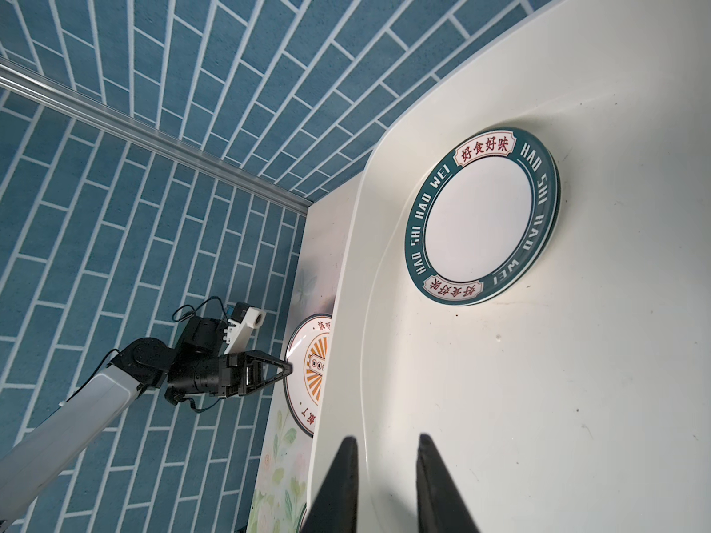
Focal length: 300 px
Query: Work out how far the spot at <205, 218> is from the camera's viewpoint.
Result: about 716 mm
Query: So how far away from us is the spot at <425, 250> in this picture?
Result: about 362 mm
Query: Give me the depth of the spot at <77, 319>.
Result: about 578 mm
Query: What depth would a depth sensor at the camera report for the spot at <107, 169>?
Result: about 633 mm
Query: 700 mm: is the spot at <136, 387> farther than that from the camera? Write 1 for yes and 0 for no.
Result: 0
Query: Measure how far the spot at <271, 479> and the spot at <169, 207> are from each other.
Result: about 564 mm
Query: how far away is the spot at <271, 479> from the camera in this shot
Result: about 593 mm
